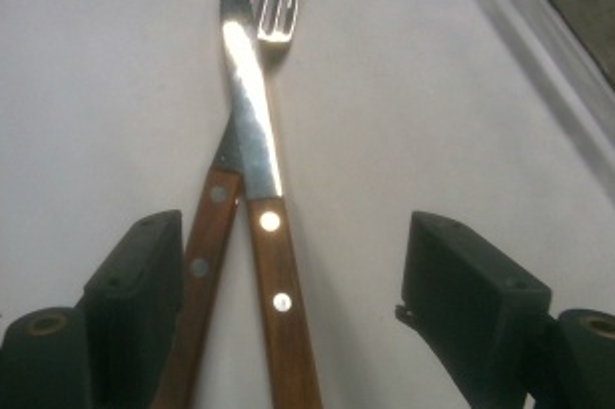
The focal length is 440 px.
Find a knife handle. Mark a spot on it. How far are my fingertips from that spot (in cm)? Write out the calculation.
Where the fingertips would meet: pixel (289, 245), depth ≈ 11.2 cm
Knife handle: pixel (298, 406), depth ≈ 13.0 cm
Ahead = object depth - fingertip depth = 13.0 - 11.2 = 1.8 cm
Right of the fingertips ≈ 0.4 cm
Down from the fingertips ≈ 5.0 cm
Straight-line distance = √(ahead² + right² + down²) = √(1.8² + 0.4² + 5.0²) = 5.3 cm
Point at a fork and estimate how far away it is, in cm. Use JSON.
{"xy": [216, 208], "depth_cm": 15.6}
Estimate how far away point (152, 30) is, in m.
0.19
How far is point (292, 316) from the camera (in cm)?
13.8
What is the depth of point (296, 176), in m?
0.17
